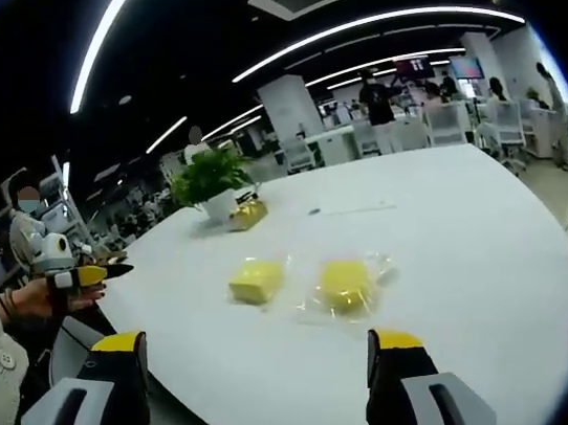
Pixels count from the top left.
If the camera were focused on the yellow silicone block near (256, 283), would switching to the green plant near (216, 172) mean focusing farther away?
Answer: yes
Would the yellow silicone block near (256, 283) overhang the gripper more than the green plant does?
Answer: no
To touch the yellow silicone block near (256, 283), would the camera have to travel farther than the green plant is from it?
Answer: no
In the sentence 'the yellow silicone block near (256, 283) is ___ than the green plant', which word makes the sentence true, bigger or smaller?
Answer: smaller
